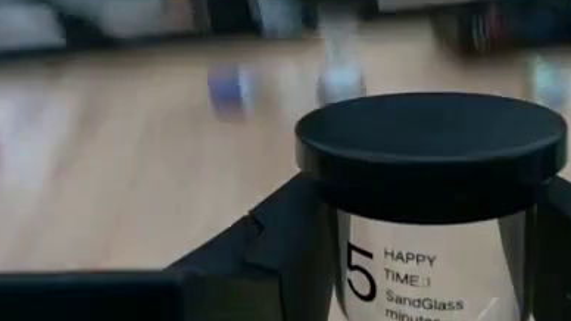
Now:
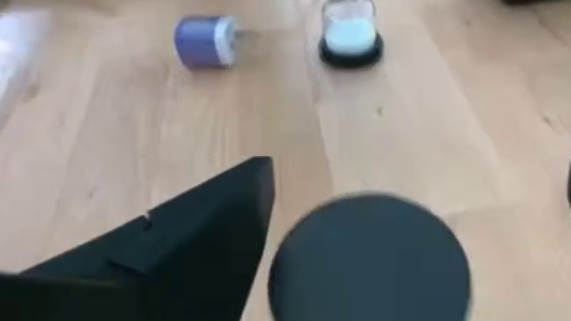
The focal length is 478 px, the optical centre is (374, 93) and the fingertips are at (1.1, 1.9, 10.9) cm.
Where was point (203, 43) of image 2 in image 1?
[230, 86]
